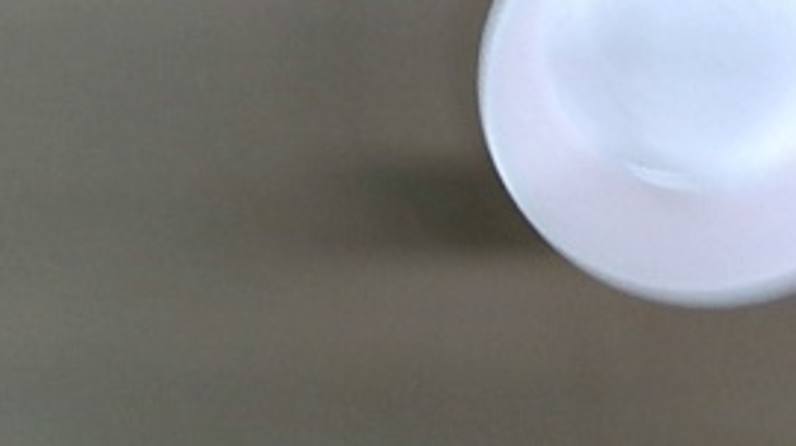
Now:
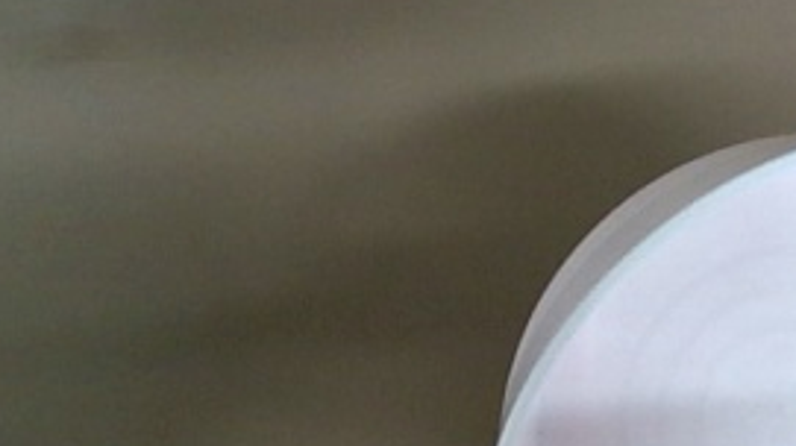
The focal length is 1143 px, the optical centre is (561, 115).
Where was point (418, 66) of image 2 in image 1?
out of view
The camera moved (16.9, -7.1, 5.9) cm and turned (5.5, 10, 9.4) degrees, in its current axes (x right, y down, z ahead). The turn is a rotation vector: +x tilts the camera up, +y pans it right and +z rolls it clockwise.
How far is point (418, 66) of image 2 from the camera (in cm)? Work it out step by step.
In image 1: out of view, so can't triangulate
Depth by eye ≈ 28.5 cm
